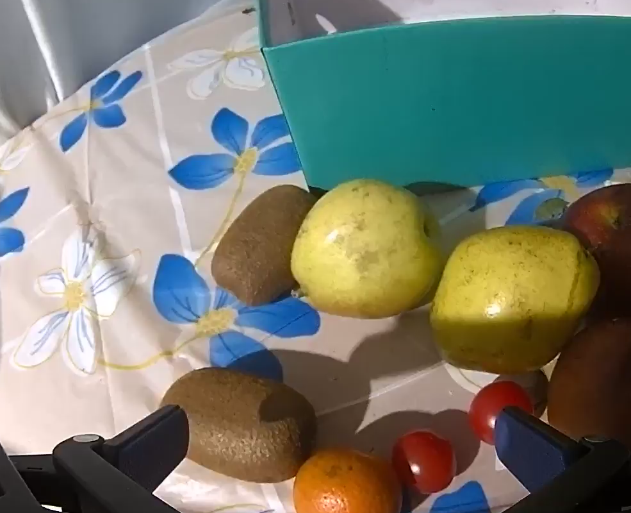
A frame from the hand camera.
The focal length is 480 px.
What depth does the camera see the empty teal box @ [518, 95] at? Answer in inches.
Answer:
About 8.1 in.
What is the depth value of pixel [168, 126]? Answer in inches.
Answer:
About 14.1 in from the camera.
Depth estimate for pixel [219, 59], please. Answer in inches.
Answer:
It's 15.7 in away.
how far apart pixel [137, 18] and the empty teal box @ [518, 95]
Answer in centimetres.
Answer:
Best guess: 40.4 cm.
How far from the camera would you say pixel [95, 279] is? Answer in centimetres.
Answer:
Its depth is about 28.0 cm.
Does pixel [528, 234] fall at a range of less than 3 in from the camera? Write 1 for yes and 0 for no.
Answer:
0
